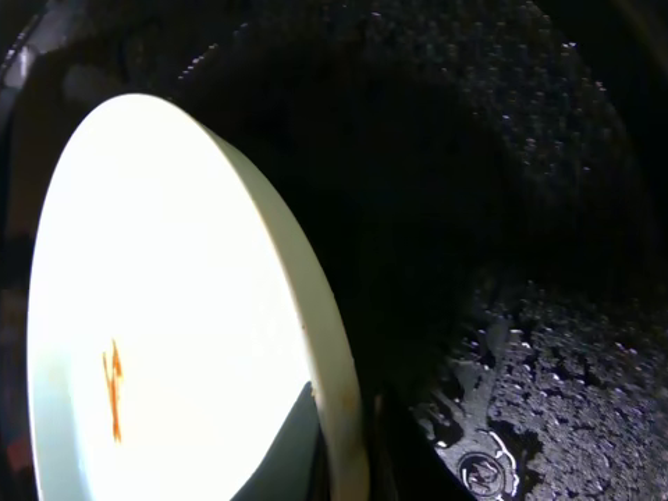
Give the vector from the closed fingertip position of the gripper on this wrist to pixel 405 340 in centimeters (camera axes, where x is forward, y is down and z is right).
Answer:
(5.1, -0.6, 2.3)

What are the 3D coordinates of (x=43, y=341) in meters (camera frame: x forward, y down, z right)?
(0.167, 0.034, -0.107)

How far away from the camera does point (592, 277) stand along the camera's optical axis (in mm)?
122

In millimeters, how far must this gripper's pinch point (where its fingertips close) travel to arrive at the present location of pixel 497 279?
67

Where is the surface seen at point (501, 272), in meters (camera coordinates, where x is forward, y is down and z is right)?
(0.132, 0.006, 0.049)

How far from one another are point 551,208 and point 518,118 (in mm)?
27

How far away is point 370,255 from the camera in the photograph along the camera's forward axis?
0.489 feet

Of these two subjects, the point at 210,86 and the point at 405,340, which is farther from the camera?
the point at 210,86

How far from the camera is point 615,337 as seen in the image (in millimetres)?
120

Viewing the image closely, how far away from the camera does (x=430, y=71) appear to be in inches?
5.42

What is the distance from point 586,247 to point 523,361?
0.037 m

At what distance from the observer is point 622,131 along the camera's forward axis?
11.6 cm

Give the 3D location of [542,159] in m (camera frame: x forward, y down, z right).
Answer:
(0.126, -0.026, 0.059)

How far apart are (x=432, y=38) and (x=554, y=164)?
2.09 inches

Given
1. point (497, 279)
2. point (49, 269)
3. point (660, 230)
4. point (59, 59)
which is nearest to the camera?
point (660, 230)

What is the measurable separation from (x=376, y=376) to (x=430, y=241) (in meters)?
0.048

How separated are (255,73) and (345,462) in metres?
0.137

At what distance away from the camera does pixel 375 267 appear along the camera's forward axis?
0.149 metres

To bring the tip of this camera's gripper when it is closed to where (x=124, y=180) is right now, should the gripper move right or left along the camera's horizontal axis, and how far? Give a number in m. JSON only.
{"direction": "left", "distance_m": 0.064}

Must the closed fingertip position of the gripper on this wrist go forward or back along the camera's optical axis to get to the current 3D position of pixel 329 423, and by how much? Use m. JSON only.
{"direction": "back", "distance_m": 0.021}

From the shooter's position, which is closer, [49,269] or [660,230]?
[660,230]

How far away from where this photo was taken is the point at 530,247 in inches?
5.06

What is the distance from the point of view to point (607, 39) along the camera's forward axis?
4.38 inches

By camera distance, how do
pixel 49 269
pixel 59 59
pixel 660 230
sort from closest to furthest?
pixel 660 230, pixel 49 269, pixel 59 59

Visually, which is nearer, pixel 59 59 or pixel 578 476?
pixel 578 476

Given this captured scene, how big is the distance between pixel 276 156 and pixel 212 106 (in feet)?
0.115

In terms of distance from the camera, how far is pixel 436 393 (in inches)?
5.60
